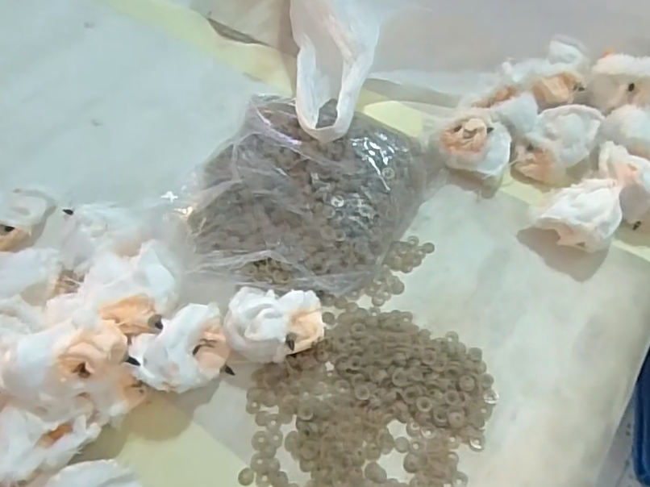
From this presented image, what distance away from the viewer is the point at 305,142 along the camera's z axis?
403 millimetres

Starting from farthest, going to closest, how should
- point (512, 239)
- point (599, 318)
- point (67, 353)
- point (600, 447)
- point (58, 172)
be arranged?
point (58, 172), point (512, 239), point (599, 318), point (600, 447), point (67, 353)

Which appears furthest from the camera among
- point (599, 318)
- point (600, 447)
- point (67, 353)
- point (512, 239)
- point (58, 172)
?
point (58, 172)

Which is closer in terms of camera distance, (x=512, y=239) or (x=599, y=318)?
(x=599, y=318)

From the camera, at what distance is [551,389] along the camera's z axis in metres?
0.333

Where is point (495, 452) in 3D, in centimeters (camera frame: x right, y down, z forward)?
(9.7, 11.9, 31.5)

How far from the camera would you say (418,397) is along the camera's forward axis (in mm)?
329

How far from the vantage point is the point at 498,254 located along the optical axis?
39.0 centimetres

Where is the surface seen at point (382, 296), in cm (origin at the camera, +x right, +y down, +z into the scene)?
(3.9, 3.6, 37.9)

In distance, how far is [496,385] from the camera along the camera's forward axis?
339 millimetres

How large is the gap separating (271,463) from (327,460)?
0.033 meters

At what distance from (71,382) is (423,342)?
20.1 cm

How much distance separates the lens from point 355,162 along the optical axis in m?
0.394

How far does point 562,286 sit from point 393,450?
15.9 cm

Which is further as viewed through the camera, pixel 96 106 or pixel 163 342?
pixel 96 106

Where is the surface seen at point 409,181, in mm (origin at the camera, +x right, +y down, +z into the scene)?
(61, -44, 400)

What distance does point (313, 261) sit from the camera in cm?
37.5

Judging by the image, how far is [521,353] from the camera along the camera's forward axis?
34.9 centimetres

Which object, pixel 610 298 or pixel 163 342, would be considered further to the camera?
pixel 610 298

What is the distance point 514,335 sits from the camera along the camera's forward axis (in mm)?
356

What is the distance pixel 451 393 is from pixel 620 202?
0.175m

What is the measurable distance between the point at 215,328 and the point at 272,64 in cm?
28.8
